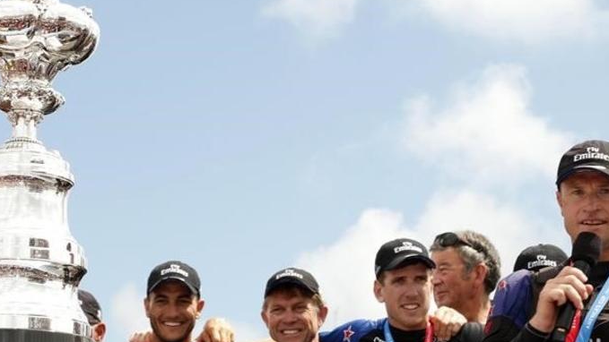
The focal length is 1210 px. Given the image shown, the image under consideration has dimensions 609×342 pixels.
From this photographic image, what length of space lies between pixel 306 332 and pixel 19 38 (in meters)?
2.99

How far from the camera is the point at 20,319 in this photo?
7.17 ft

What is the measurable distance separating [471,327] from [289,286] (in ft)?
2.63

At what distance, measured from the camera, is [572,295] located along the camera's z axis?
3.46 m

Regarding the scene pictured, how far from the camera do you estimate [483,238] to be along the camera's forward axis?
571cm

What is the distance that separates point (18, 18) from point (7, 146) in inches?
10.0

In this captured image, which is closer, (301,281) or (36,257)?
(36,257)

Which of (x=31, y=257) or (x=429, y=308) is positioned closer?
(x=31, y=257)

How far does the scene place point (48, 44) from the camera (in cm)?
240

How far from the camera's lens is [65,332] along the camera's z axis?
2230 millimetres

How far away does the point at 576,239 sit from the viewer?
3.65 meters

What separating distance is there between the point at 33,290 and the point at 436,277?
351 centimetres

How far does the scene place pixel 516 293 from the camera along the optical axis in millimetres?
3856

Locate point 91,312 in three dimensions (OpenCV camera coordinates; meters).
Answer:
(-1.00, 0.67, 5.63)

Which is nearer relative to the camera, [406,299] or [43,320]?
[43,320]

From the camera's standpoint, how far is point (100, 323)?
230 inches

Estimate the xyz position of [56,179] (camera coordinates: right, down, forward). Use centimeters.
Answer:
(-49, 2, 234)

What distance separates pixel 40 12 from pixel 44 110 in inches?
8.0

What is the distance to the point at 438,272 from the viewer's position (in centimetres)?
557

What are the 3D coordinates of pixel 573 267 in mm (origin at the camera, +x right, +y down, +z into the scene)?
(780, 280, 3540)

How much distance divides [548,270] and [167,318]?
6.46 feet
